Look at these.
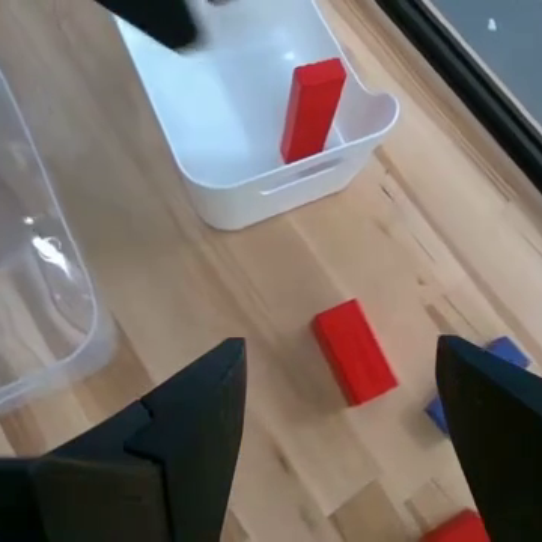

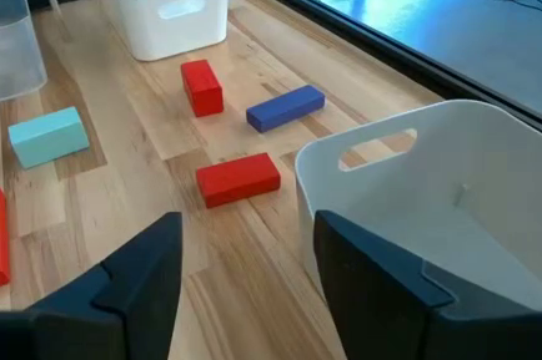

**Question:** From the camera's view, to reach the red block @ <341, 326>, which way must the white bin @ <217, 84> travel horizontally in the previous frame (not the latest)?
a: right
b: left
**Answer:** a

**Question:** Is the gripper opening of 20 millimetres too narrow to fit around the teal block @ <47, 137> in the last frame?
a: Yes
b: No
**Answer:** a

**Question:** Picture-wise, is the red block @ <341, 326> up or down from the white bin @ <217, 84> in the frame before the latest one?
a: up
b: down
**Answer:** b

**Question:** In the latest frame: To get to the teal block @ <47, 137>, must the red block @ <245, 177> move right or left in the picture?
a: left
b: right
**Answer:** a

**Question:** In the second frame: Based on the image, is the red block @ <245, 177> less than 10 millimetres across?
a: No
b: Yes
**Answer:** a

